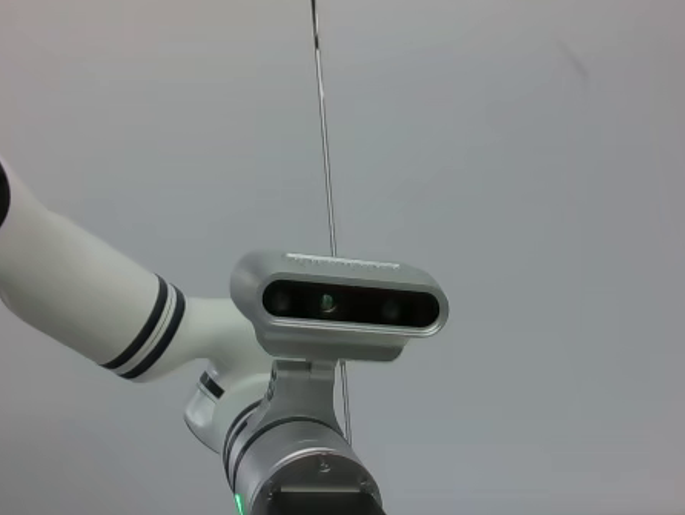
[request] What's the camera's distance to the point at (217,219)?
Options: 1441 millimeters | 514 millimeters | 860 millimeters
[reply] 860 millimeters
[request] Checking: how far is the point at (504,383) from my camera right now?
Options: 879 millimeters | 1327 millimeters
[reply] 879 millimeters
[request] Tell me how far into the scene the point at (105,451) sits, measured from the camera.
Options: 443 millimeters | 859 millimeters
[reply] 859 millimeters
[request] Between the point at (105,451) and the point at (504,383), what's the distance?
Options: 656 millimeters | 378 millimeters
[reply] 378 millimeters
